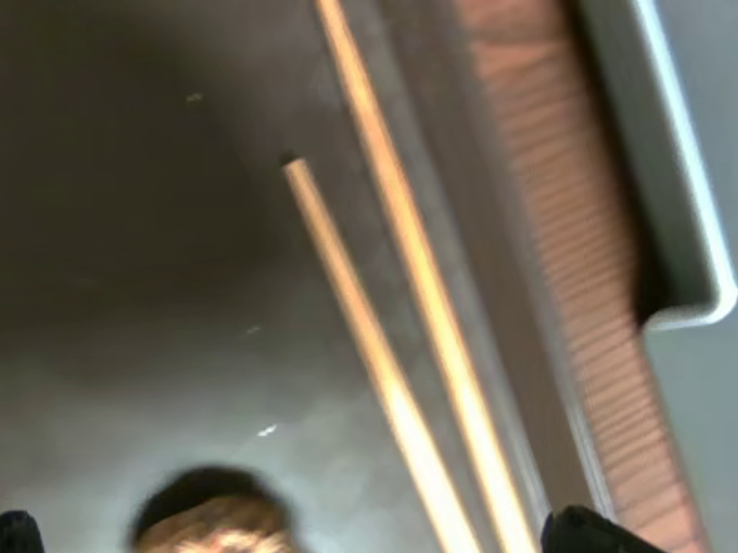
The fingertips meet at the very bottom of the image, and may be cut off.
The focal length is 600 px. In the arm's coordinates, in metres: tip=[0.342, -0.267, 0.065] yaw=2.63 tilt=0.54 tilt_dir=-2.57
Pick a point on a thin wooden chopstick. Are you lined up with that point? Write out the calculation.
Thin wooden chopstick: pixel (464, 387)
Spot straight below the gripper: (222, 458)
Error right in the picture ≈ 0.072 m
Error up in the picture ≈ 0.019 m
Picture right, in the arm's axes = (cos(yaw), sin(yaw)) = (cos(2.63), sin(2.63)) = (-0.872, 0.490)
Picture up, in the arm's axes = (-sin(yaw), cos(yaw)) = (-0.490, -0.872)
Move = error right * picture right + error up * picture up = 0.072 * (-0.872, 0.490) + 0.019 * (-0.490, -0.872) = (-0.072, 0.019) m
Goal = tip + move = (0.342, -0.267) + (-0.072, 0.019) = (0.270, -0.248) m
Distance to move = sqrt((-0.072)^2 + 0.019^2) = 0.074 m
Lined up (within 0.02 m)? 0.074 >= 0.02, so no
